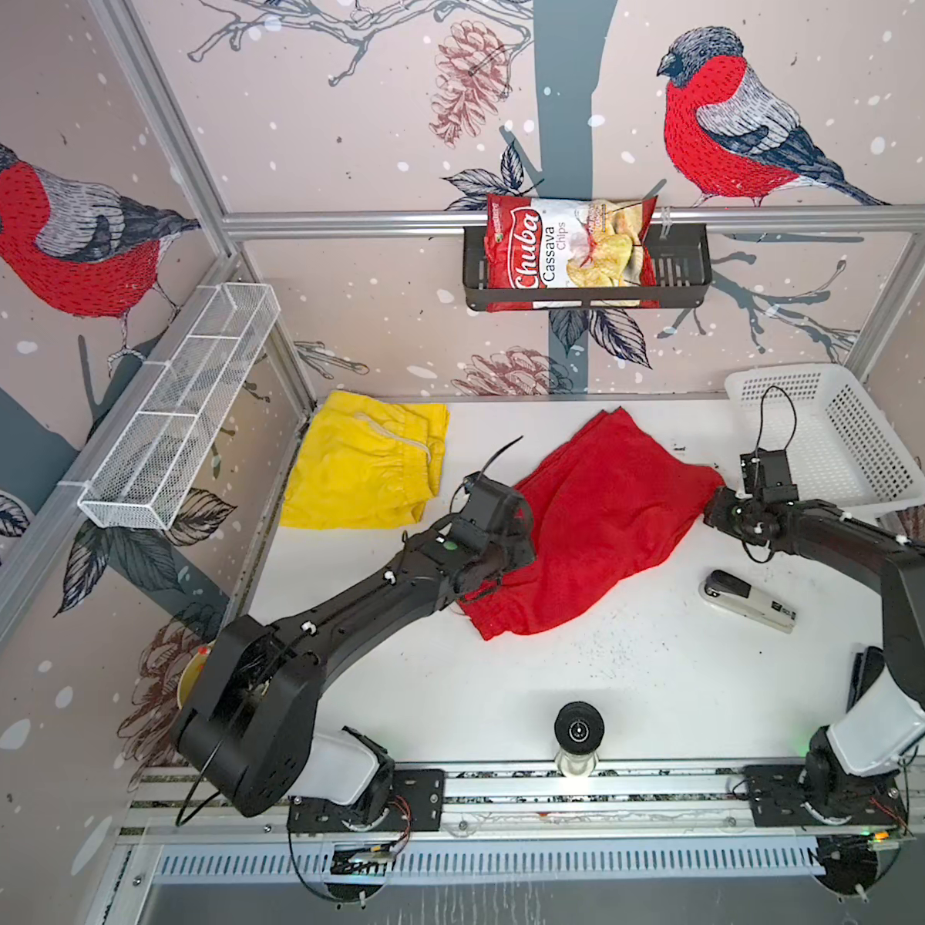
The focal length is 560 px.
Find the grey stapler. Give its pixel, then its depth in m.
(720, 588), 0.897 m
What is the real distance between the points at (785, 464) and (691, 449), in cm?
37.5
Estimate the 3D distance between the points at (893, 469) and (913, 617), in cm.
63.7
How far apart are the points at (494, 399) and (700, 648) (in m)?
0.692
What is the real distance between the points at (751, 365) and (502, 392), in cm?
56.1
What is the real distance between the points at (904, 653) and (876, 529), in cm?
14.2
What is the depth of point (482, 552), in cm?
66.8
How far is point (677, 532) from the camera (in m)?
0.971
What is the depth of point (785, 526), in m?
0.703
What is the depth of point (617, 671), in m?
0.853
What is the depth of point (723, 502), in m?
0.893
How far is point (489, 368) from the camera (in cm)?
124.4
